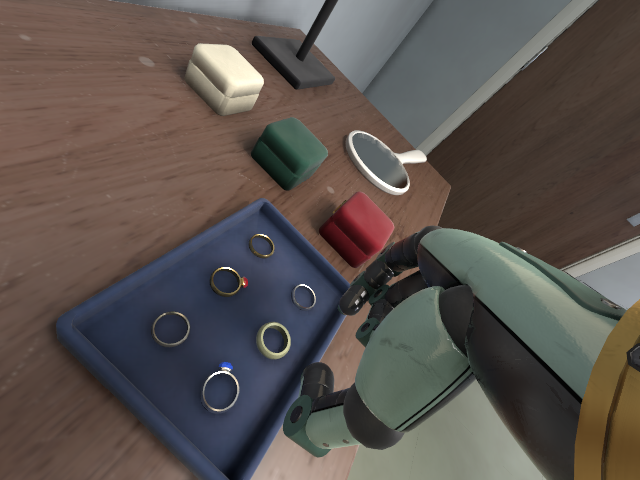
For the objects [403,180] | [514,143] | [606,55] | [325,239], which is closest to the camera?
[325,239]

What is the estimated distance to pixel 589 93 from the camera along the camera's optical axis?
1.035 metres

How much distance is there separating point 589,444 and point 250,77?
320mm

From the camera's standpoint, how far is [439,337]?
0.070 m

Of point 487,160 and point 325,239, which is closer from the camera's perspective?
point 325,239

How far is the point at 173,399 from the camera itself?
0.471 feet

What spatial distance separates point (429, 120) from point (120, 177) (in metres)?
1.334

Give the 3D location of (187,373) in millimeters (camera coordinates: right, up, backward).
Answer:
(-68, -68, -153)

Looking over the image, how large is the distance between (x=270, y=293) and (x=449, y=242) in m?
0.140

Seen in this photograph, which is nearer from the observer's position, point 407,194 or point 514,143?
point 407,194

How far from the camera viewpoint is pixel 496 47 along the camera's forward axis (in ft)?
3.534

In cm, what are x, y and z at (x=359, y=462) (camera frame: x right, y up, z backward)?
(13.4, -75.6, -101.2)

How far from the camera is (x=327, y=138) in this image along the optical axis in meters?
0.390

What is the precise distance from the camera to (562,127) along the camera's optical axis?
1109 millimetres

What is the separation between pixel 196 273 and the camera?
7.24 inches

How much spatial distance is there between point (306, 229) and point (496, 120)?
1258 mm

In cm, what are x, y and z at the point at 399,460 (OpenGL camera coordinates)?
(29.4, -81.5, -110.1)

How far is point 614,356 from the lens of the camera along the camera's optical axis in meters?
0.040

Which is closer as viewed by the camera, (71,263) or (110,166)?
(71,263)

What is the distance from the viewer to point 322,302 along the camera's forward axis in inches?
9.00

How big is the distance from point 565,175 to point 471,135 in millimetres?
387

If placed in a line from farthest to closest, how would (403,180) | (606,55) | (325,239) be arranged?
1. (606,55)
2. (403,180)
3. (325,239)

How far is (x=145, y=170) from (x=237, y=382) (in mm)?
155
